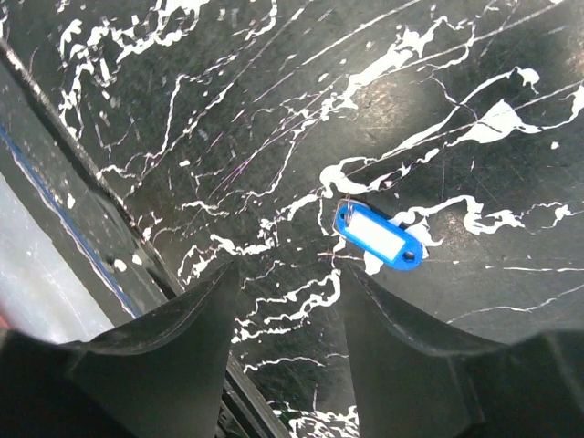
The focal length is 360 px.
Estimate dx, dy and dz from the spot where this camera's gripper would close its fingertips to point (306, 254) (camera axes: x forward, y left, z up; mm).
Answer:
(71, -10, 0)

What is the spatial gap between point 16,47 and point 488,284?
0.366 metres

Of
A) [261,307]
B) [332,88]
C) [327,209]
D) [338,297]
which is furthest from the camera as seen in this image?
[261,307]

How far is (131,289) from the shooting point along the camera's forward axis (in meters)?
0.350

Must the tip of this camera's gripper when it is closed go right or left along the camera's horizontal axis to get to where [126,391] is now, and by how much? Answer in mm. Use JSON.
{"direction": "left", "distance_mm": 23}

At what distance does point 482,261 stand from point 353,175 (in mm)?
74

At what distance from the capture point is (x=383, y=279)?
0.201m

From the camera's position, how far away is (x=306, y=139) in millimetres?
188

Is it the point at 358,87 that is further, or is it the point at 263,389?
the point at 263,389

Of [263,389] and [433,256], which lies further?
[263,389]

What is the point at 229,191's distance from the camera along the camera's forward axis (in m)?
0.230

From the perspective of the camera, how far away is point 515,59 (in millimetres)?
132

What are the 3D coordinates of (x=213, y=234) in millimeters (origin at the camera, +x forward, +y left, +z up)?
(254, 56, -8)

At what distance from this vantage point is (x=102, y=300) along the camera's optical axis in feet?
1.267

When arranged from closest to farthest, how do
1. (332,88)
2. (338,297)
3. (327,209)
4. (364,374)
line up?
(364,374) → (332,88) → (327,209) → (338,297)

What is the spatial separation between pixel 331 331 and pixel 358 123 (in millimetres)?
137

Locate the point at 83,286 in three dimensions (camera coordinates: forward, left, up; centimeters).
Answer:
(39.4, 23.2, -7.0)

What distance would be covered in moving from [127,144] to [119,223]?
0.090 m

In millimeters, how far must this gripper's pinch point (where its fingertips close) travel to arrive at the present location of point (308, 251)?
70

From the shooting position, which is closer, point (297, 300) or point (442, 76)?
point (442, 76)

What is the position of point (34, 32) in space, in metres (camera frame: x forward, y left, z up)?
(0.258, 0.188, 0.139)

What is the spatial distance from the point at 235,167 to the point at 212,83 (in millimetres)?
49

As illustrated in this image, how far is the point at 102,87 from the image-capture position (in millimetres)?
247

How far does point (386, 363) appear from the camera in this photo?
7.7 cm

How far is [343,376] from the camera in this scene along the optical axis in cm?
25.1

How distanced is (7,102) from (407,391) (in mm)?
407

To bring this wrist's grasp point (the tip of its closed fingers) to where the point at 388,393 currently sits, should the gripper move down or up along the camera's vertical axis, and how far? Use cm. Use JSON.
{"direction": "down", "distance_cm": 1.7}
